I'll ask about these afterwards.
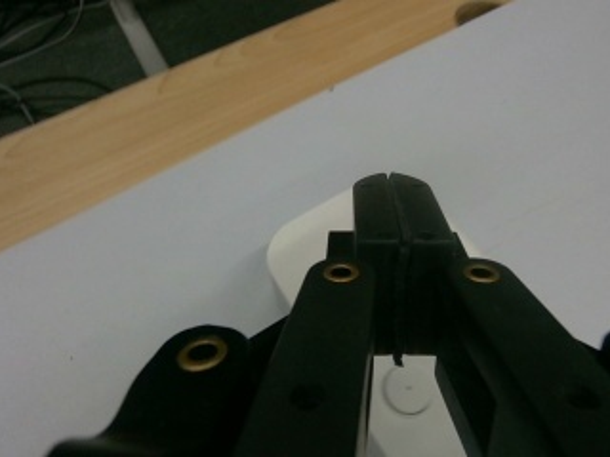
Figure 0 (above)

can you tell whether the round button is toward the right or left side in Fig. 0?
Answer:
Right.
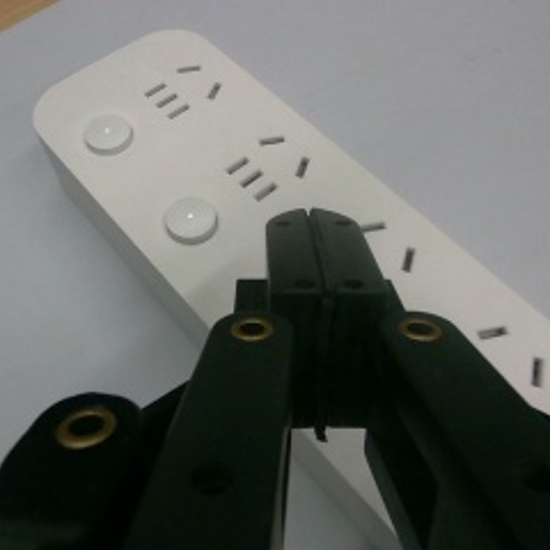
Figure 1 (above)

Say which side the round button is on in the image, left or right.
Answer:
Left.
